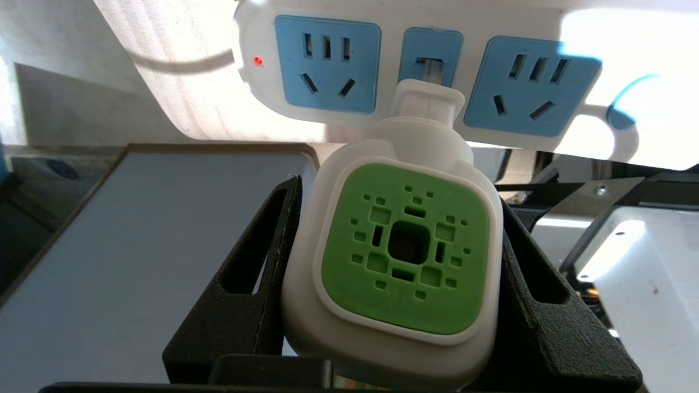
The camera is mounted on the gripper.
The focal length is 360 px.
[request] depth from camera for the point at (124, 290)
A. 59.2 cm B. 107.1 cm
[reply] B. 107.1 cm
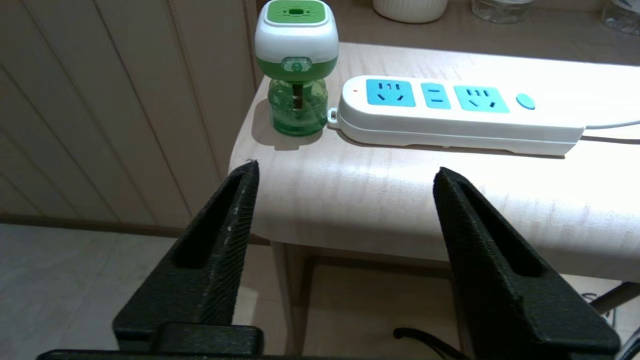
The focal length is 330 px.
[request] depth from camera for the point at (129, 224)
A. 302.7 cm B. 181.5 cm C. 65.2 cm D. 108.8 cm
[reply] D. 108.8 cm
